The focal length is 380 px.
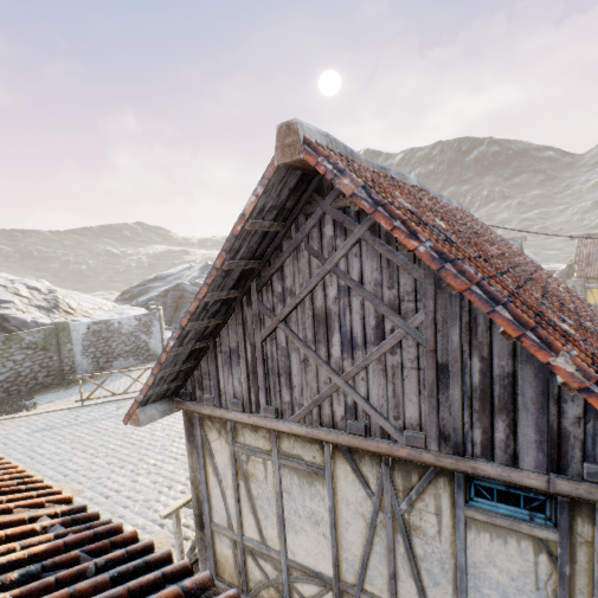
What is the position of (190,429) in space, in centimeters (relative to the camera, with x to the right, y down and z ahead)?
(-169, 202, 570)

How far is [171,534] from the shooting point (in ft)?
23.0

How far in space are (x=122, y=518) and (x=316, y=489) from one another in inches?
214

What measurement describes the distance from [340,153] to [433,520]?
3736 millimetres

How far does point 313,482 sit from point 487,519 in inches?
74.8

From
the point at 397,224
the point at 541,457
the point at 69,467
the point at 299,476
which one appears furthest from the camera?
the point at 69,467

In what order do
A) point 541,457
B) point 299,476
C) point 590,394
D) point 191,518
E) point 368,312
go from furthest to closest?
point 191,518 → point 299,476 → point 368,312 → point 541,457 → point 590,394

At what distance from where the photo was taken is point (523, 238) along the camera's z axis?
29817mm

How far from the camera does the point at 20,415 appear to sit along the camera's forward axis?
14.2 meters

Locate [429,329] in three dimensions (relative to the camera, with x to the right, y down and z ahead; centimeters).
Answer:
(113, 28, 337)

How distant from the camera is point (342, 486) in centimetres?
435

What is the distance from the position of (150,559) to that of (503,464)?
278 centimetres

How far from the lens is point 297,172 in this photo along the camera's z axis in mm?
3560

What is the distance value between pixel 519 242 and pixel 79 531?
1311 inches

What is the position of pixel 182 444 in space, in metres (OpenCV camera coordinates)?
(-3.46, 4.34, 10.91)

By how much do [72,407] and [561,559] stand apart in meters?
16.4

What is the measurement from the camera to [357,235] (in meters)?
3.65

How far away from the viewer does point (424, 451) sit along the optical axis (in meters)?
3.48

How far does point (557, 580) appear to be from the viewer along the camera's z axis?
3286mm

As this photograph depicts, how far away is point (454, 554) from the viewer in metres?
3.74

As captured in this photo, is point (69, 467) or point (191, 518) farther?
point (69, 467)

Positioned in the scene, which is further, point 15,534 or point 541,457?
point 541,457

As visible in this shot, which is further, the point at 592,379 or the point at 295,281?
the point at 295,281
